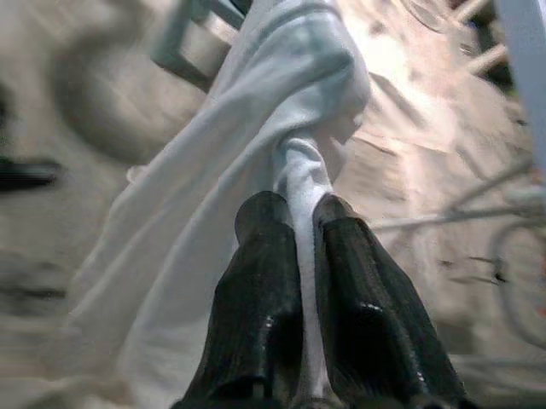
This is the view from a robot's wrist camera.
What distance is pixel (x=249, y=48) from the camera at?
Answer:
Pixel (x=249, y=48) sits about 12.6 cm away.
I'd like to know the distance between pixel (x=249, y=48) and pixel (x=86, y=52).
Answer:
Close to 98.3 cm.
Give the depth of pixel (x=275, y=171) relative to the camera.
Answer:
9.9 cm.
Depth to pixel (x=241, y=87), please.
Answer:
Estimated at 11.9 cm.
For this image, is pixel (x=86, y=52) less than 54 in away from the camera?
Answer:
Yes.
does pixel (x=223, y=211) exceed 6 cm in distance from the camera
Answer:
Yes.
